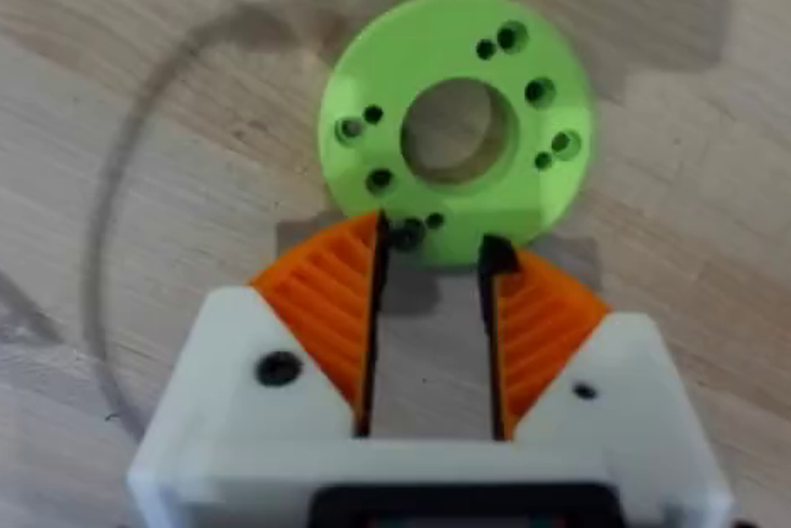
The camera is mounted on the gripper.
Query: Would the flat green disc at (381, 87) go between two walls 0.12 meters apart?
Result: yes
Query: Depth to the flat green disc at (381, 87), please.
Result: approx. 0.188 meters
